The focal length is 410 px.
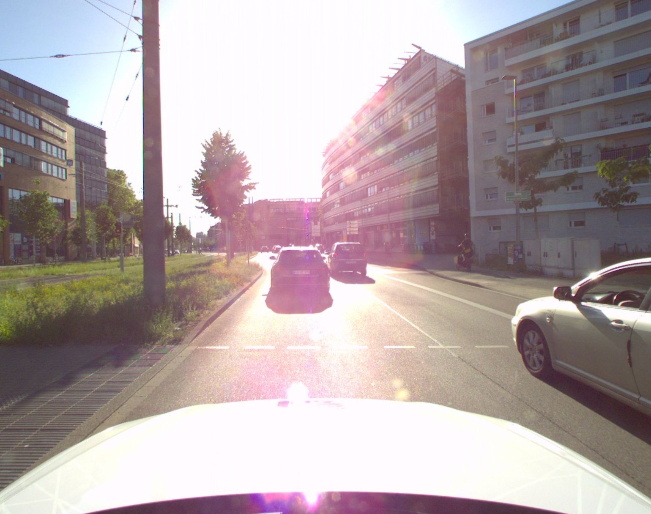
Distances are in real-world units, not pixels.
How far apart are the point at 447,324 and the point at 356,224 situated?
192 ft

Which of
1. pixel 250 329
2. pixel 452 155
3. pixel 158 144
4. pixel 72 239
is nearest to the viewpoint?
pixel 250 329

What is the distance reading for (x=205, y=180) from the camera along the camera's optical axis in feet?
57.2

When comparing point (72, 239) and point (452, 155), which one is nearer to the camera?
point (452, 155)

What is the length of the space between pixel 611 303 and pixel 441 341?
9.68ft

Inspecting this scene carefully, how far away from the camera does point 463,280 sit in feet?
53.9

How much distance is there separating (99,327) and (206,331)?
5.89 ft

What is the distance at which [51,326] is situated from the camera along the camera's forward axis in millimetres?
6591

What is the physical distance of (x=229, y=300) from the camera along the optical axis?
1069 cm

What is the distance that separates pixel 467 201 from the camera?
47.2 m

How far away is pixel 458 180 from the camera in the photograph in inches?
1805

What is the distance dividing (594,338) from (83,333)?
22.6ft

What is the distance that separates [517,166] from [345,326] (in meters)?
14.5

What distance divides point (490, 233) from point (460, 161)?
1003 centimetres

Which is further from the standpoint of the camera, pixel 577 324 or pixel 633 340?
pixel 577 324

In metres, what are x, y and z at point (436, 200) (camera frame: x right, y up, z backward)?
(12.36, 6.42, -46.95)

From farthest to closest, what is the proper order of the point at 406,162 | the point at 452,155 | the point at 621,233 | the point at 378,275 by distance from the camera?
the point at 406,162
the point at 452,155
the point at 621,233
the point at 378,275

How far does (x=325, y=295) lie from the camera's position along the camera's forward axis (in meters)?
12.6

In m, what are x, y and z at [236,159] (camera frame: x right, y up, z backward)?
(-3.95, 4.21, -17.63)

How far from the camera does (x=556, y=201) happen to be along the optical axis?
37224 mm

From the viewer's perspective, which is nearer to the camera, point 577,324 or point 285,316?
point 577,324

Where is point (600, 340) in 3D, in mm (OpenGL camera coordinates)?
(2399, -718, -3753)

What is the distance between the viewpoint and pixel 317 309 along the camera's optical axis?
9802mm
